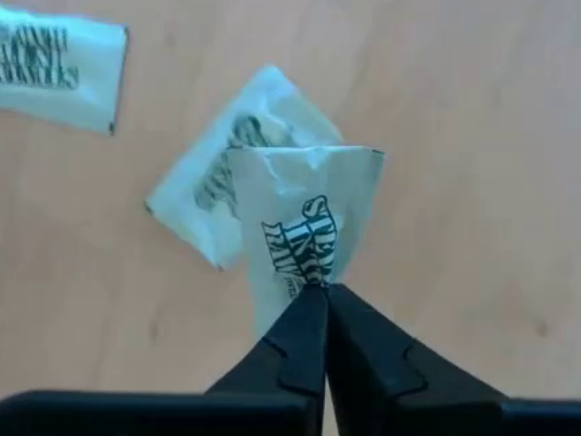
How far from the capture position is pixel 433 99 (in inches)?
5.55

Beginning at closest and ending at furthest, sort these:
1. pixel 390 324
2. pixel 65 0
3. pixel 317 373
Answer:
pixel 317 373 → pixel 390 324 → pixel 65 0

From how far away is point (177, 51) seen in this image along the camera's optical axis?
137 millimetres

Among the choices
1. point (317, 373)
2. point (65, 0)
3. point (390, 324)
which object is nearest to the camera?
point (317, 373)

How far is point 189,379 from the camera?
0.502 feet

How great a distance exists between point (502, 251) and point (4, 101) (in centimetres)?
17.2

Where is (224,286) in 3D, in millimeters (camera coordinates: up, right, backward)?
(-24, -23, -148)

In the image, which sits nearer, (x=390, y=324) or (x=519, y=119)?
(x=390, y=324)

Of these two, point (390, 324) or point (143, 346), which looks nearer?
point (390, 324)

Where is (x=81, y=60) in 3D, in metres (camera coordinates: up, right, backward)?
(0.051, -0.067, -0.137)

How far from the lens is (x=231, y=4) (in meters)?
0.14

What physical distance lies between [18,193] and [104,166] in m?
0.03

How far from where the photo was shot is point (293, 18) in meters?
0.14

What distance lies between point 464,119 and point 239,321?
0.327 ft

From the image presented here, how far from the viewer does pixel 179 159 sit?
5.59 inches

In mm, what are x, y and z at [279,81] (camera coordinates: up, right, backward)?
(43, -4, -139)

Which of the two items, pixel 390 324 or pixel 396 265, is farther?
pixel 396 265

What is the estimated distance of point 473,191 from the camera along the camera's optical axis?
14.5cm

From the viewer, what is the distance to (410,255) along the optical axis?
0.15 meters

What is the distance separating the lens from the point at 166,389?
153 mm

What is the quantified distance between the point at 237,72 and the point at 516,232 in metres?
0.10

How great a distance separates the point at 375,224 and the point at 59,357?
121mm

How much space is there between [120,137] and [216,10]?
0.05 m
